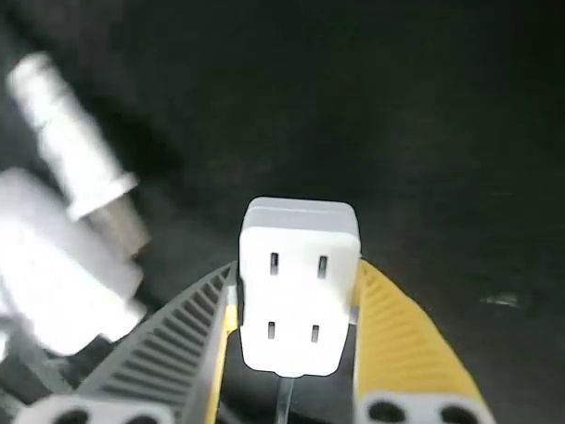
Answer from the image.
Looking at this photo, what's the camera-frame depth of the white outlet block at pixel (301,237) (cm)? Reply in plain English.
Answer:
The range from the camera to the white outlet block at pixel (301,237) is 10.5 cm.
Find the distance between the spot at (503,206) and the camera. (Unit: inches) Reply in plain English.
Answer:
Seen from the camera, the spot at (503,206) lies at a depth of 5.3 in.
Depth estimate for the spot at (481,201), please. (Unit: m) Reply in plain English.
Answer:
From the lens, the spot at (481,201) is about 0.134 m away.
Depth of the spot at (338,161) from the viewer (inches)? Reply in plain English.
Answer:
The depth of the spot at (338,161) is 4.9 in.
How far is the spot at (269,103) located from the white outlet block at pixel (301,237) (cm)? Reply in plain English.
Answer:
The actual distance between the spot at (269,103) and the white outlet block at pixel (301,237) is close to 3.9 cm.
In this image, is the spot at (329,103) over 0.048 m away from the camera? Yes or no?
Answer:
yes
